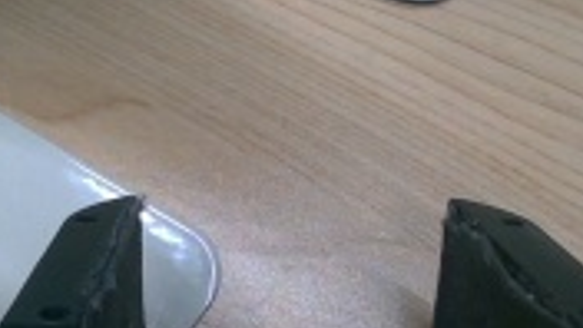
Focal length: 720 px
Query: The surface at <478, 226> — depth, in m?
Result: 0.088 m
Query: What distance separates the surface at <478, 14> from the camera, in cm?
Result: 15.1 cm
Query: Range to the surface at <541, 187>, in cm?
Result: 12.7 cm
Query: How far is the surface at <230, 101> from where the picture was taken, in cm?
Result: 13.5 cm
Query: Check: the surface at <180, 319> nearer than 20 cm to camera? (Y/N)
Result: Y
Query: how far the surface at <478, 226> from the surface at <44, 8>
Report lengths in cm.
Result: 10.1 cm
